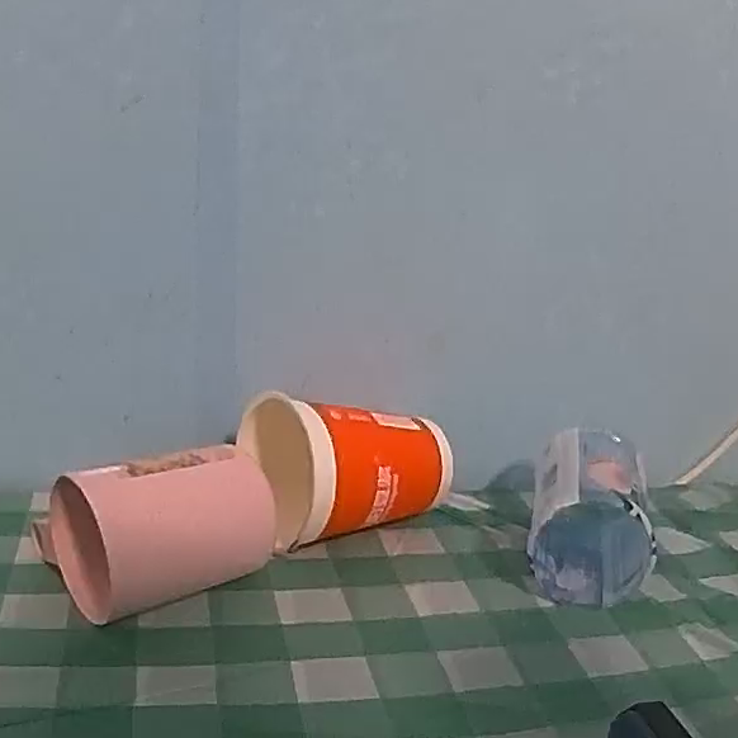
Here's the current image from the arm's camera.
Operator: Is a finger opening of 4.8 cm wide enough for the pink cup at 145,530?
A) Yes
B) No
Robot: B
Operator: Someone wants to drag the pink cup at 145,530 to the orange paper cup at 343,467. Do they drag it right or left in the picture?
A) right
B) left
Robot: A
